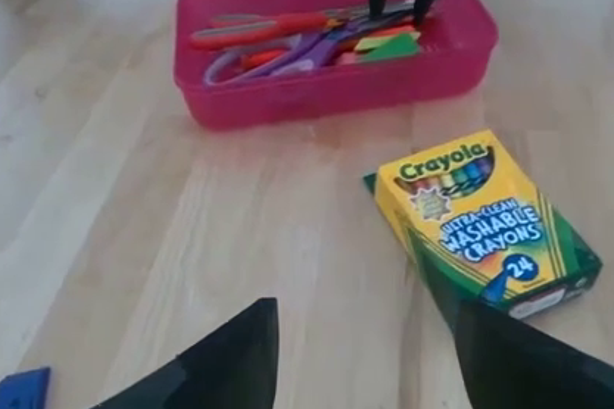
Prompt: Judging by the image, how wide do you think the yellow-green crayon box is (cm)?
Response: 7.4

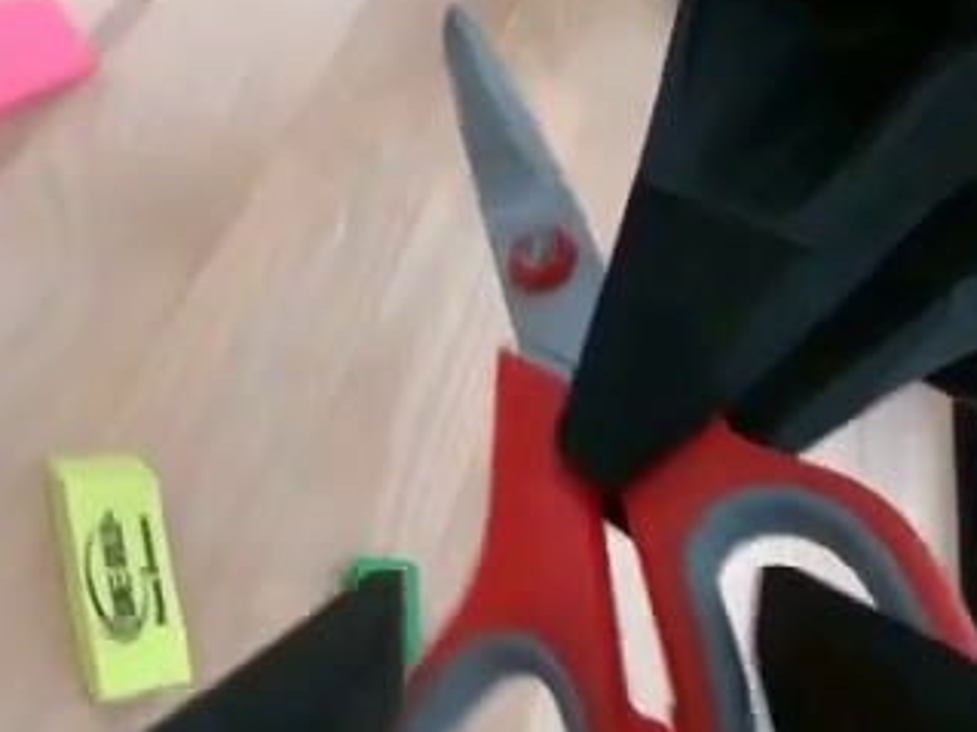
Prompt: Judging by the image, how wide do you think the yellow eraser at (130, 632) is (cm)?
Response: 2.0

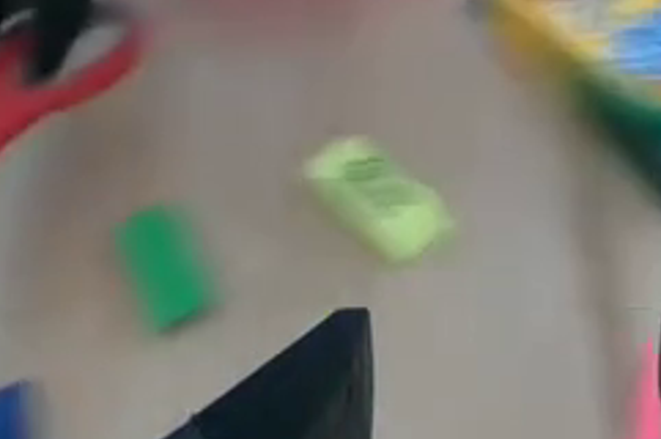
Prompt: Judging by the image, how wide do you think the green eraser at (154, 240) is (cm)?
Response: 2.3

